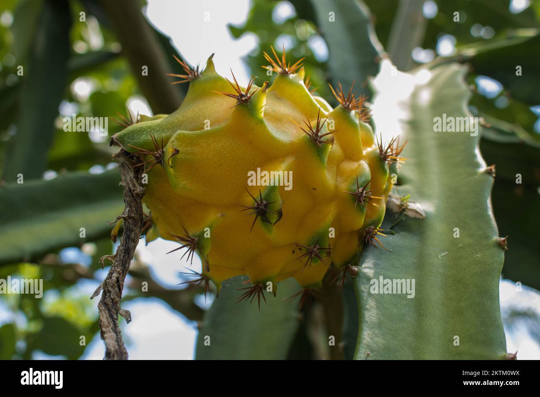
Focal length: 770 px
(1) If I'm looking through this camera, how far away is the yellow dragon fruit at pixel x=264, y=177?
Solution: The camera is 27.9 cm from the yellow dragon fruit at pixel x=264, y=177.
